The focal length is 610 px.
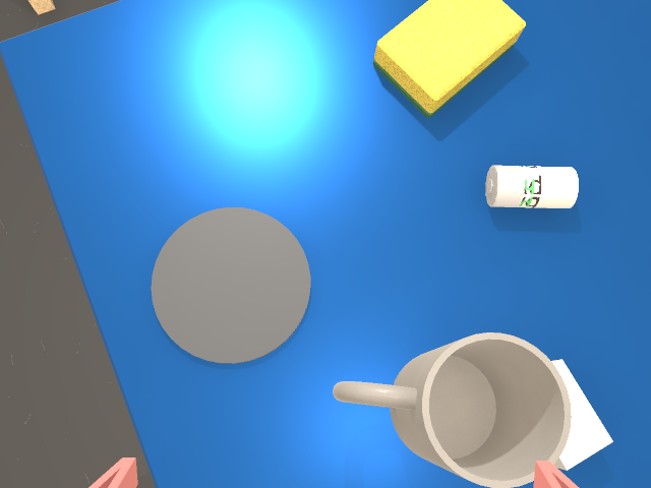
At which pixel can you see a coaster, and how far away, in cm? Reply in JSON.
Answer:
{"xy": [231, 285], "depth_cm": 36.8}

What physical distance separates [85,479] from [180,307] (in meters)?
0.917

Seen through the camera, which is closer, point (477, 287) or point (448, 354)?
point (448, 354)

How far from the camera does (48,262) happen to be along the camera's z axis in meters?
1.210

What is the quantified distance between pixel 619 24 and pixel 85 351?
106.2 centimetres

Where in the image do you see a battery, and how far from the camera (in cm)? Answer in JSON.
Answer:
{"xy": [531, 186], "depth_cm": 36.9}

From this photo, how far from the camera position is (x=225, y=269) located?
1.214 feet

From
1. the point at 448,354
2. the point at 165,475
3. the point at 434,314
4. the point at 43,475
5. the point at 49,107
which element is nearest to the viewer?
the point at 448,354

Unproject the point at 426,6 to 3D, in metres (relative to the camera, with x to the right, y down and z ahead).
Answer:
(0.066, -0.154, 0.395)

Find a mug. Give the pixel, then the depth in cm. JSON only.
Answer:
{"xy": [476, 408], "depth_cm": 35.5}

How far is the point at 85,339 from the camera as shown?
117.5 centimetres

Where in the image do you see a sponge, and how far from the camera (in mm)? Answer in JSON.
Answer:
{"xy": [446, 49], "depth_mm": 387}

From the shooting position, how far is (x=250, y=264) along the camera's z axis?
1.219 feet

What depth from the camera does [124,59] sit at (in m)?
0.407

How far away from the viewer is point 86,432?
113.3 centimetres

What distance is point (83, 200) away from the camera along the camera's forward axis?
15.03 inches

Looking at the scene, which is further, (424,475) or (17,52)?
(17,52)

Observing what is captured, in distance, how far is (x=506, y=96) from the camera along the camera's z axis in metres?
0.411

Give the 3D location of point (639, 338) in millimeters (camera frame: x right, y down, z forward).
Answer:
(193, 58, 373)

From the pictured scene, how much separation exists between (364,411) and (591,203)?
198mm

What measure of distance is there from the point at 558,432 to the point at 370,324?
0.133m
